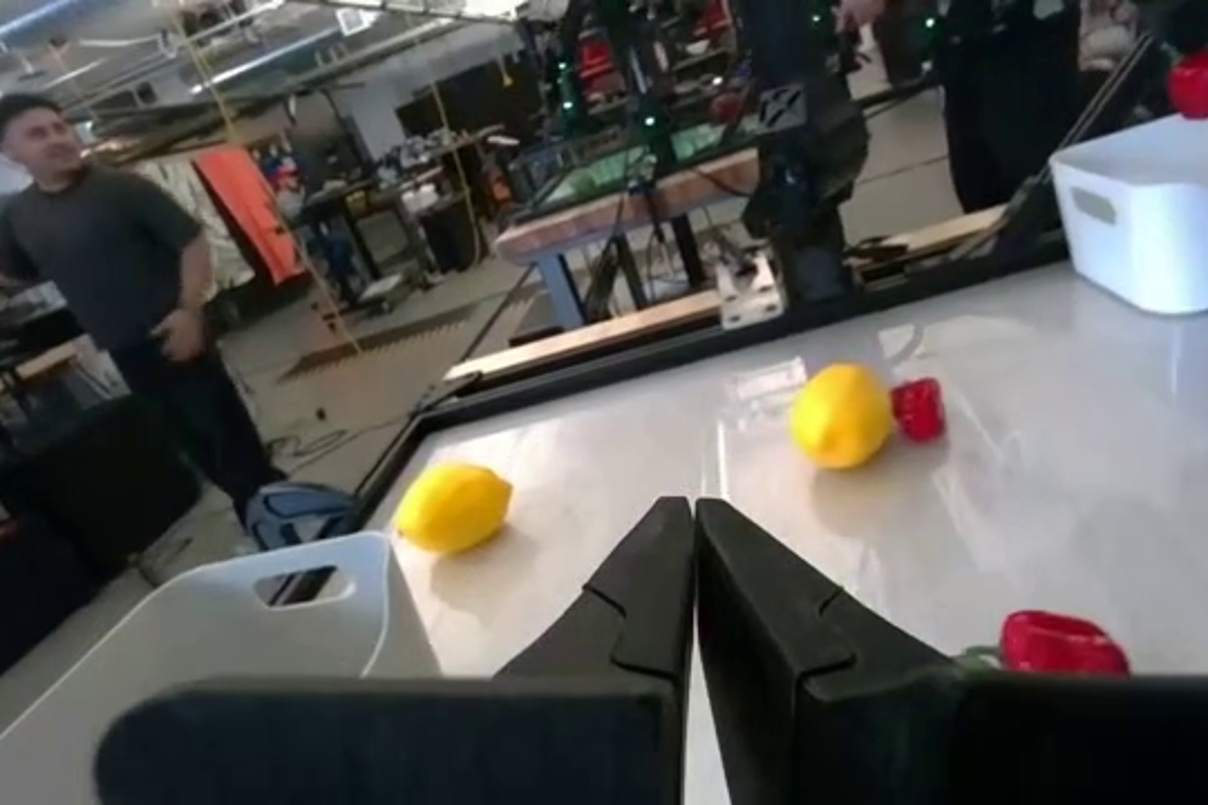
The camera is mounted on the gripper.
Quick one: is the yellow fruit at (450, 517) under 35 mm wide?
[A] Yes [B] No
[B] No
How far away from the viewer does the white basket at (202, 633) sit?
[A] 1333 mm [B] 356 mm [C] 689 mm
[B] 356 mm
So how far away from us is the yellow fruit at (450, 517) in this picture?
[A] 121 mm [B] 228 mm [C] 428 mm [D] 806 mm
[C] 428 mm
